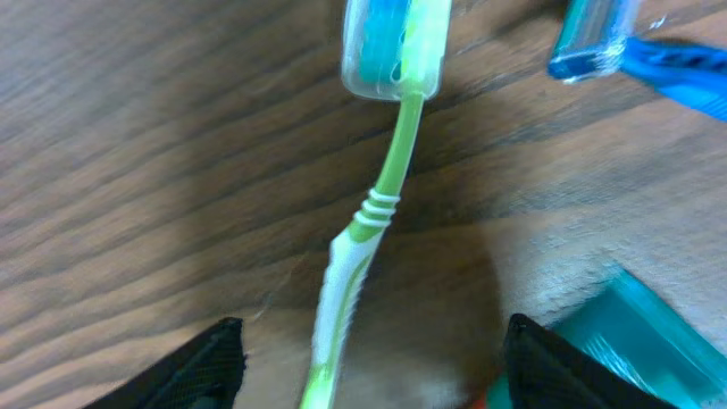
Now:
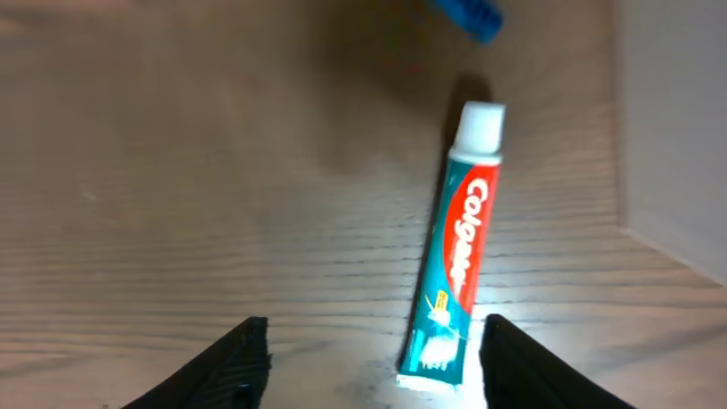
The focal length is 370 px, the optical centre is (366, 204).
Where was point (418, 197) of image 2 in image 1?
out of view
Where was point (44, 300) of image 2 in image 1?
out of view
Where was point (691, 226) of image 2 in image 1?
out of view
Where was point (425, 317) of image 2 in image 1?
out of view
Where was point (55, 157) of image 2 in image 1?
out of view
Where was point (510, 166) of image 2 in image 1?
out of view
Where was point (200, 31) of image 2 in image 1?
[450, 328]
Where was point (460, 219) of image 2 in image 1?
out of view
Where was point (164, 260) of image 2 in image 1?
out of view
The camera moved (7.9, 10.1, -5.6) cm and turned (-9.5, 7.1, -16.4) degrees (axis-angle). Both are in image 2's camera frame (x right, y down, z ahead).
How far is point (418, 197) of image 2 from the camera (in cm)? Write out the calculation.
Same point in image 1: out of view, so can't triangulate
Depth by eye: about 17.6 cm
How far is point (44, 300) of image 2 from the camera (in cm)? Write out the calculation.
Same point in image 1: out of view, so can't triangulate
Depth by eye: about 21.6 cm
